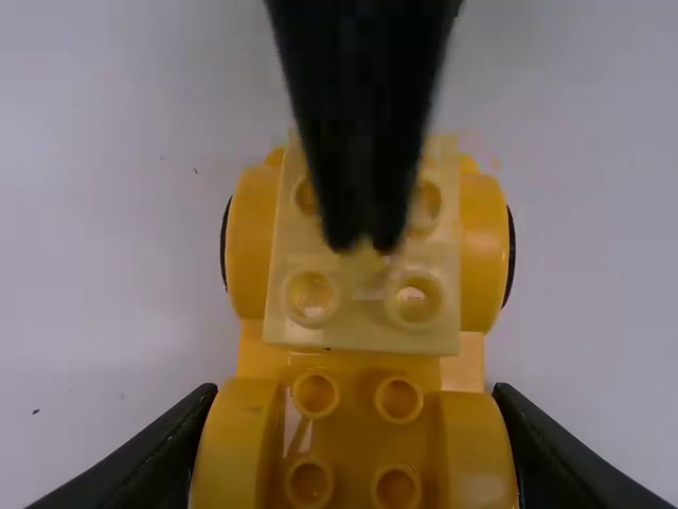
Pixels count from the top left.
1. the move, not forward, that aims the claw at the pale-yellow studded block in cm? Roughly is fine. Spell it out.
right by zero centimetres, then up by four centimetres
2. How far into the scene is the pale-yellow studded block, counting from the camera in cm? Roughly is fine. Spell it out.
seven centimetres
